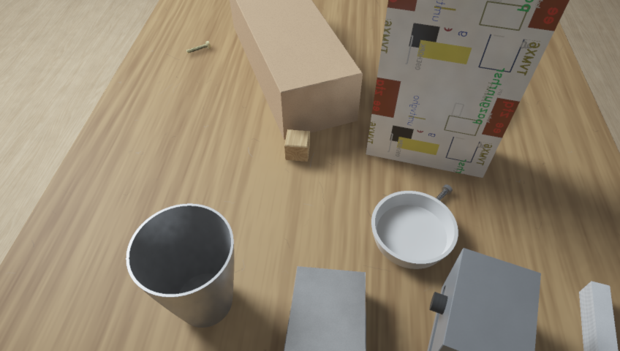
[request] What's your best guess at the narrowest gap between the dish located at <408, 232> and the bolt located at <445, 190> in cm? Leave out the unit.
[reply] 1.0
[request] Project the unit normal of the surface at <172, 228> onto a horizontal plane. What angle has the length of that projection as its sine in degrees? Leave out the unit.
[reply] 83
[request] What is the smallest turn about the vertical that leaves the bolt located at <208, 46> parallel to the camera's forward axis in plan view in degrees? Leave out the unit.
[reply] 59
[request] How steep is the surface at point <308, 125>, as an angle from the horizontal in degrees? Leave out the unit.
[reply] 90
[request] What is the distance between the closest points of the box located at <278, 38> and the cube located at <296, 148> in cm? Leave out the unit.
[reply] 0.7
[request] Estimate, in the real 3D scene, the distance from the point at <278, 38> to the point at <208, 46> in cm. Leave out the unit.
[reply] 13.8
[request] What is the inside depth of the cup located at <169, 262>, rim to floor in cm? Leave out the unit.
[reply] 8.3
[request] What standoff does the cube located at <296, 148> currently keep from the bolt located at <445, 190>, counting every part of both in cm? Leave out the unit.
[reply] 13.2
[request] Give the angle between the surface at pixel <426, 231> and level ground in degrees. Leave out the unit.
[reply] 0
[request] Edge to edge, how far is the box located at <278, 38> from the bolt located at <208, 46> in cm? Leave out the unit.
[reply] 4.0
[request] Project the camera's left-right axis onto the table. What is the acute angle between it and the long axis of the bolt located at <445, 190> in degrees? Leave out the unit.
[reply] 47
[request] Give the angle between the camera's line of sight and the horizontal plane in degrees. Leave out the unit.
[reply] 51
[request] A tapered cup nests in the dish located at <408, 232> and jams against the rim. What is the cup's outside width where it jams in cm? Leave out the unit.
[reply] 6.9
